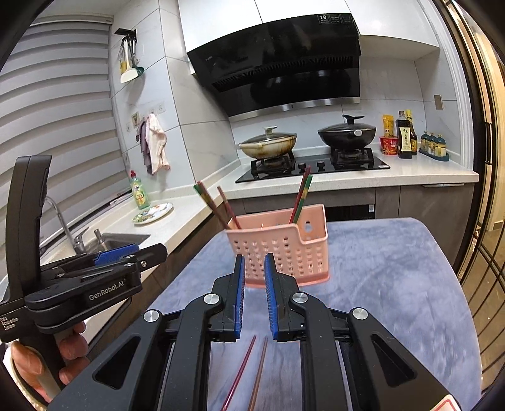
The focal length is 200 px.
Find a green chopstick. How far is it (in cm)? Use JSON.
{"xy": [309, 179], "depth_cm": 29.0}
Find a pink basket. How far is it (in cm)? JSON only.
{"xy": [299, 247], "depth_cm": 33.7}
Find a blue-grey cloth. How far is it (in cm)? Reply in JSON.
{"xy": [388, 267], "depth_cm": 33.2}
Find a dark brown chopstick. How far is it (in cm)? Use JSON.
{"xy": [225, 200], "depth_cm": 40.4}
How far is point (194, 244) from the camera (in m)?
0.69
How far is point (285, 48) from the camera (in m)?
0.70
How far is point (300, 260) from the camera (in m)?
0.35
